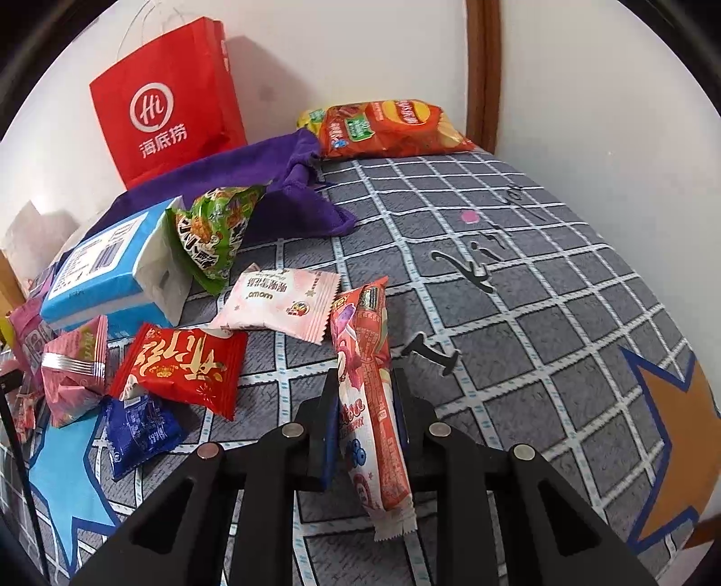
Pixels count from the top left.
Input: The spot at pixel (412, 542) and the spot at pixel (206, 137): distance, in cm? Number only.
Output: 49.2
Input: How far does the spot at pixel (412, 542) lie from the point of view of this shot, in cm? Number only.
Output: 7.5
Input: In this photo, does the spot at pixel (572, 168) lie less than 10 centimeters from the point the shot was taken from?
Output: No.
